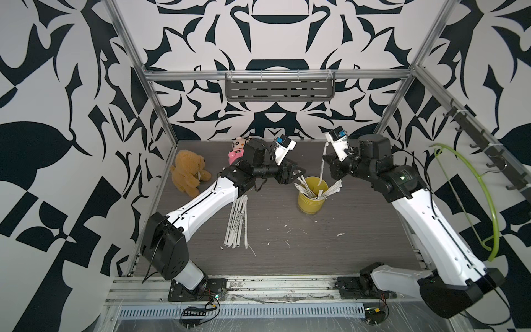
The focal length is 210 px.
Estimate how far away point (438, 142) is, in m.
0.815
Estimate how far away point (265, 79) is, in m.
0.955
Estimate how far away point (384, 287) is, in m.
0.616
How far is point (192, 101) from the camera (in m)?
1.070
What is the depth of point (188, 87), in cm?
100.7
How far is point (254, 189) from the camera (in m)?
0.676
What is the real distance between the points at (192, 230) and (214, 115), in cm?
78.9
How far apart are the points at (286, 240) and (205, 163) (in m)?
0.488
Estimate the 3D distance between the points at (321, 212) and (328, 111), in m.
0.540
